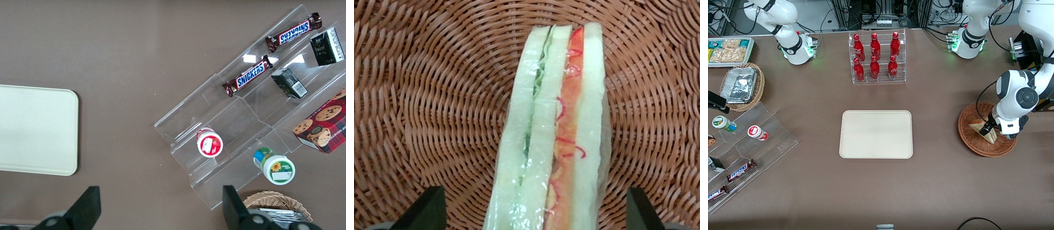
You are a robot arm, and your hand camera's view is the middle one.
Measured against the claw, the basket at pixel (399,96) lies left.
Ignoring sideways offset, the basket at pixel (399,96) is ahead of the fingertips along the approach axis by 8.4cm.
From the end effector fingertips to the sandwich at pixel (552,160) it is 3.0cm.
